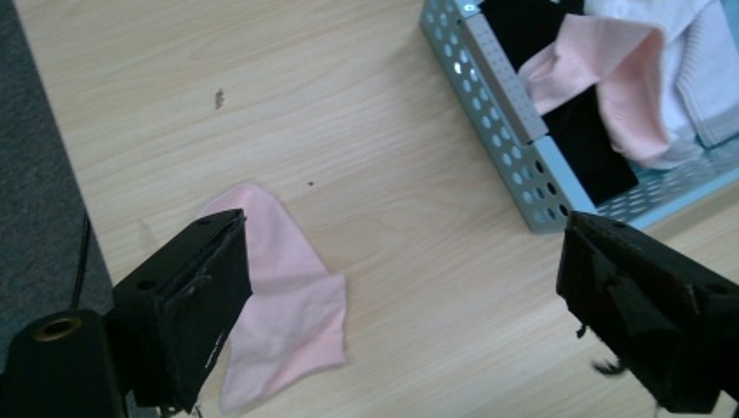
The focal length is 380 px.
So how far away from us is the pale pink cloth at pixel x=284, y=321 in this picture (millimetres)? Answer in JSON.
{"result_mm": 257}

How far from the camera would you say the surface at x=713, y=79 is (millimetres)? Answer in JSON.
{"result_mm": 294}

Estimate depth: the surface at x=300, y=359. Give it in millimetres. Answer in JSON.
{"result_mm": 254}

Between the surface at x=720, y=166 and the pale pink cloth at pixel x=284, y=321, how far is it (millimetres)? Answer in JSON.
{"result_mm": 289}

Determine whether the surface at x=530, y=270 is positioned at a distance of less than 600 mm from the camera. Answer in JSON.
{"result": true}

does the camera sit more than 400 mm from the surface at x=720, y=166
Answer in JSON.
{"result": false}

